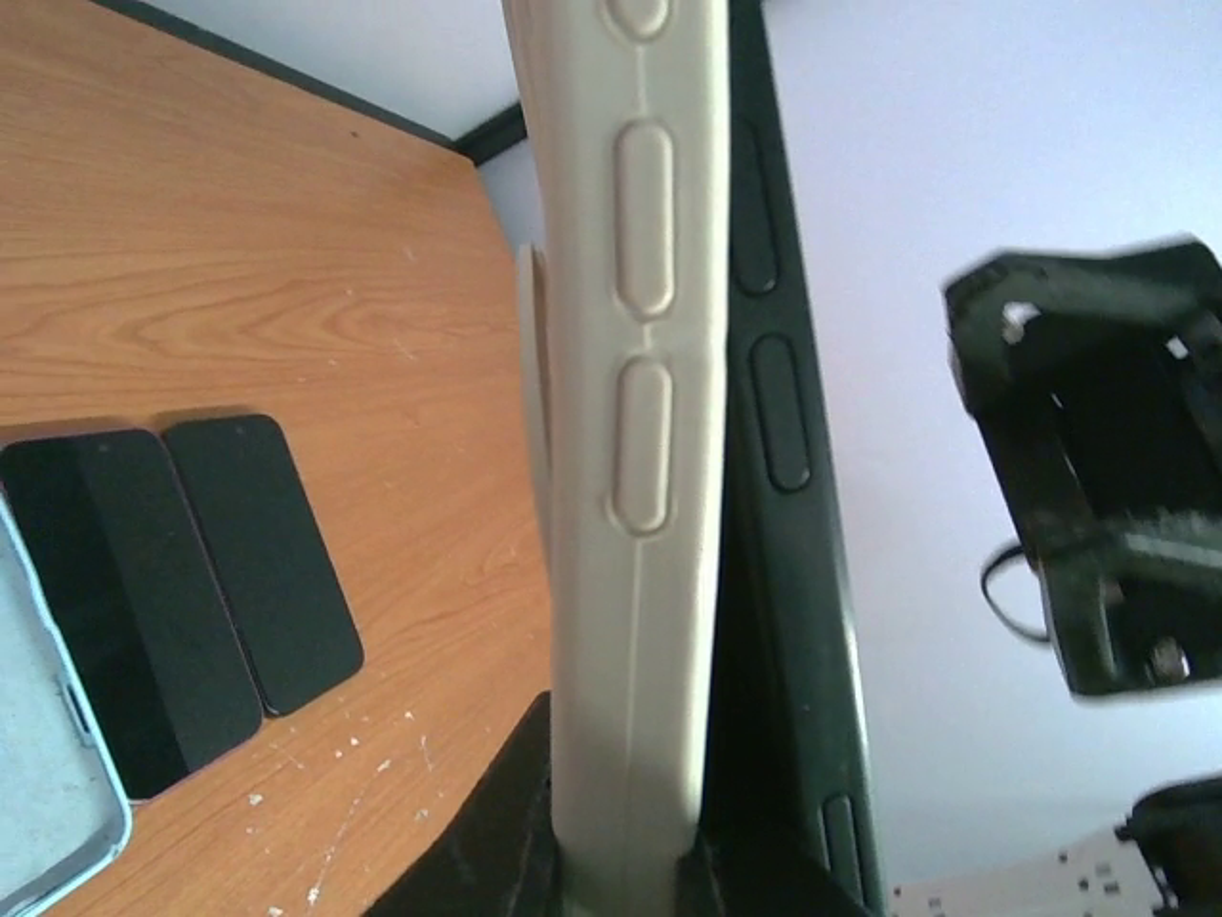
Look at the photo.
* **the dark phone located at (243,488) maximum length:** 14.5 cm.
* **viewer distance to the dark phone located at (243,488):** 36.7 cm.
